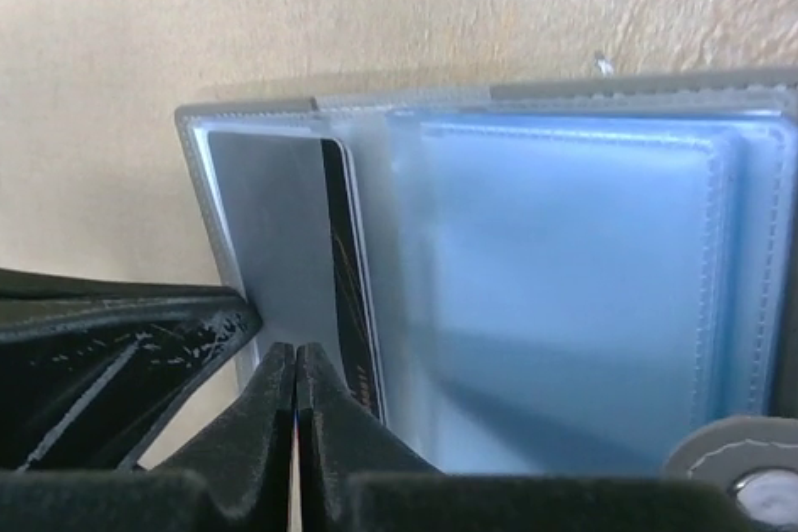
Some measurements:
The side of the gripper that the card holder at x=570, y=241 is on is the right.
Looking through the camera, the card holder at x=570, y=241 is about 11.7 cm away.
